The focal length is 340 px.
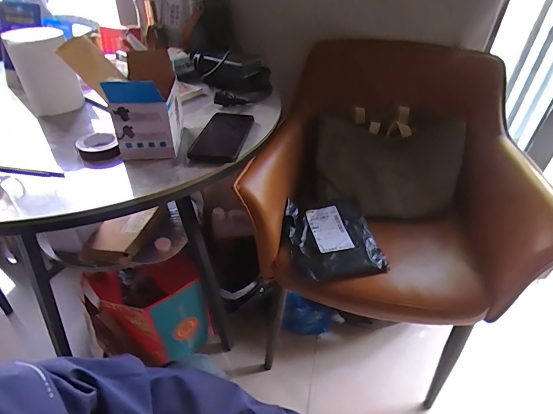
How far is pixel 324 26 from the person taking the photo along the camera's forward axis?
0.821m

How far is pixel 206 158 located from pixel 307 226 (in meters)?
0.319

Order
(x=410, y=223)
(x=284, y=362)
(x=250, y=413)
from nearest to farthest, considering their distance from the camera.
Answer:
(x=250, y=413), (x=410, y=223), (x=284, y=362)

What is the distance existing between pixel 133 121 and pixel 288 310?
0.733 meters

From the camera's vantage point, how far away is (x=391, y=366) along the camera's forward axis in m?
0.985

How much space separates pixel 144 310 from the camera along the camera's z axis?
81.1cm

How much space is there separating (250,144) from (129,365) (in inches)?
14.31

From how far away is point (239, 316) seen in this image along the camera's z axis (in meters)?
1.010

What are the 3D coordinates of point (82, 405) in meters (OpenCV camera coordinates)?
(-0.176, 0.180, 0.311)

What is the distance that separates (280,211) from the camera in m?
0.762

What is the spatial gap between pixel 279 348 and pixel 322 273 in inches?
17.68

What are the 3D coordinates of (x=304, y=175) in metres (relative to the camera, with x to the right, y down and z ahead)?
(0.069, -0.079, 0.861)

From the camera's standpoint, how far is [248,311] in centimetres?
101.1

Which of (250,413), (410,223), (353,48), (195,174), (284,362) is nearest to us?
(250,413)

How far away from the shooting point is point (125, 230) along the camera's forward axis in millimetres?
757

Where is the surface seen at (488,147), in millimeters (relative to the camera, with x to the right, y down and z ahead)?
(478, -134, 777)

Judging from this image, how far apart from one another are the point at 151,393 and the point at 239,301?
2.206 ft

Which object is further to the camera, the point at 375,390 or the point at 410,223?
the point at 375,390

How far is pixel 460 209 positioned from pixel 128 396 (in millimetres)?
742

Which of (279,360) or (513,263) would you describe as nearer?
(513,263)

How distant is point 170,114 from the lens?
491 mm

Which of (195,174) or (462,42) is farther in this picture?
(462,42)

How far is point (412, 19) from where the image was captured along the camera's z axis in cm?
87.2
